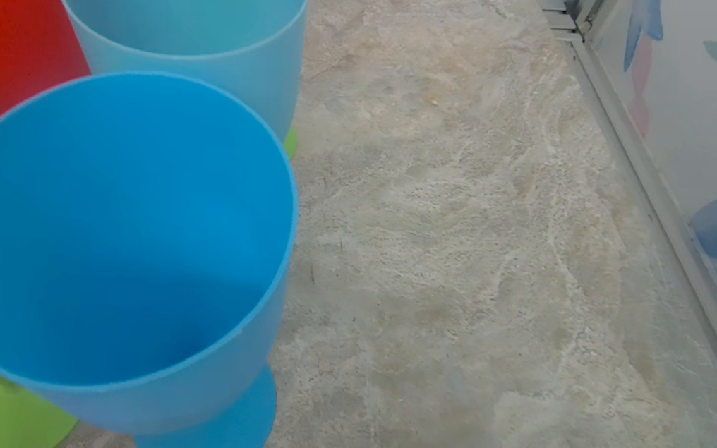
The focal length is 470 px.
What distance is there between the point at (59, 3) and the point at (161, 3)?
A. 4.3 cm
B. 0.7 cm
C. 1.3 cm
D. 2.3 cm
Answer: A.
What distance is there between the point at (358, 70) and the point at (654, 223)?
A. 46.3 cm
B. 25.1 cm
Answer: B.
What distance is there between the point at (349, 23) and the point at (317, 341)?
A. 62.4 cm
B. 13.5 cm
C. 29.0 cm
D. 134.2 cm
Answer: C.
